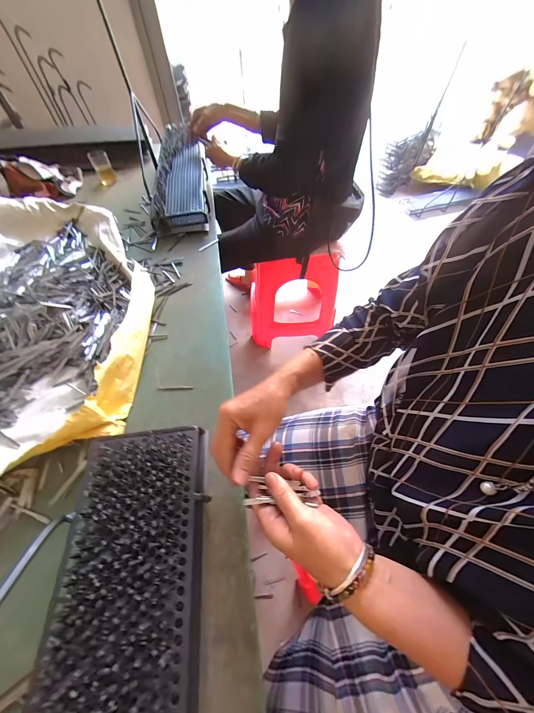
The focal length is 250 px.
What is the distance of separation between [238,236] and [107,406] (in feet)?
2.269

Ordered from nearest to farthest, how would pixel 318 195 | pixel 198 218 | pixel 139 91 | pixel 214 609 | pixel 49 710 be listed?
pixel 49 710 → pixel 214 609 → pixel 198 218 → pixel 318 195 → pixel 139 91

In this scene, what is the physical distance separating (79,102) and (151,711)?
6.859ft

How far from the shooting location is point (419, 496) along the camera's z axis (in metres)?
0.255

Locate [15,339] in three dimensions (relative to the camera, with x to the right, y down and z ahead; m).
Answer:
(-0.480, -0.033, 0.480)

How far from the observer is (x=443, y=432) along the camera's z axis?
0.247 meters

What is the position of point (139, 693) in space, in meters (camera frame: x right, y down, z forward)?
(-0.111, 0.292, 0.218)

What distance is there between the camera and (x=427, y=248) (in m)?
2.006

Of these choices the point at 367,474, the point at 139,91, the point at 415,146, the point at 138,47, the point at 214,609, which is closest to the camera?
the point at 214,609

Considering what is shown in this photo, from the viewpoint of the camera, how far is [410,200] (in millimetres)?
1945

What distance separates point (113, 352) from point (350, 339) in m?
0.399

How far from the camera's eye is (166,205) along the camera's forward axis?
688mm

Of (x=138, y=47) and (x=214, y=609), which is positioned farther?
(x=138, y=47)

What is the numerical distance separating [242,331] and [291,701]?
44.97 inches

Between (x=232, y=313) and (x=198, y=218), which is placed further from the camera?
(x=232, y=313)

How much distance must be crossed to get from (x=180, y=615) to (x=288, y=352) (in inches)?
42.07

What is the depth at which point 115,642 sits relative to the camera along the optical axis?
230 mm

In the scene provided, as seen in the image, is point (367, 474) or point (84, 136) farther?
point (84, 136)

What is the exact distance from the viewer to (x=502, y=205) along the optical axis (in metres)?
0.195

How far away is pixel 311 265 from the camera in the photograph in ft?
2.949

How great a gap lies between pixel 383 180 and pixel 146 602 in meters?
2.774

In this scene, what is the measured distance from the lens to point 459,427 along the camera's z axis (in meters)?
0.233

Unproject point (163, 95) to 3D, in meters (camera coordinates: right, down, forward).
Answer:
(-0.659, -1.662, 1.597)
